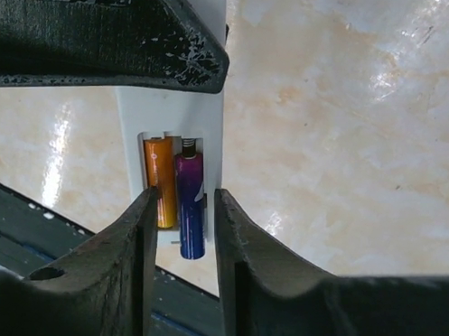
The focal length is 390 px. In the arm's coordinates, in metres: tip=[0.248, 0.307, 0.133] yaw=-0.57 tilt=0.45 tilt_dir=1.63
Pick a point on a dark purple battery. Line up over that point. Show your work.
Dark purple battery: pixel (189, 161)
Going straight down, the gripper lands at: (185, 194)
Error right in the image ≈ 0.002 m
Error up in the image ≈ 0.015 m
Image right, in the arm's axes = (cos(yaw), sin(yaw)) = (cos(-0.57), sin(-0.57)) = (0.842, -0.540)
Image up, in the arm's axes = (-sin(yaw), cos(yaw)) = (0.540, 0.842)
Move = error right · image right + error up · image up = 0.002 · (0.842, -0.540) + 0.015 · (0.540, 0.842) = (0.010, 0.012) m
Target = tip + move = (0.248, 0.307) + (0.010, 0.012) = (0.258, 0.319) m
Length of the move = √(0.010² + 0.012²) = 0.016 m
Lined up already (within 0.02 m)? 0.016 < 0.02, so yes
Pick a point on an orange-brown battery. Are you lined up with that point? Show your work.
Orange-brown battery: pixel (157, 146)
Going straight down, the gripper lands at: (185, 194)
Error right in the image ≈ -0.008 m
Error up in the image ≈ 0.022 m
Image right, in the arm's axes = (cos(yaw), sin(yaw)) = (cos(-0.57), sin(-0.57)) = (0.842, -0.540)
Image up, in the arm's axes = (-sin(yaw), cos(yaw)) = (0.540, 0.842)
Move = error right · image right + error up · image up = -0.008 · (0.842, -0.540) + 0.022 · (0.540, 0.842) = (0.005, 0.023) m
Target = tip + move = (0.248, 0.307) + (0.005, 0.023) = (0.253, 0.330) m
Length of the move = √(0.005² + 0.023²) = 0.024 m
Lined up (within 0.02 m)? 0.024 ≥ 0.02, so no
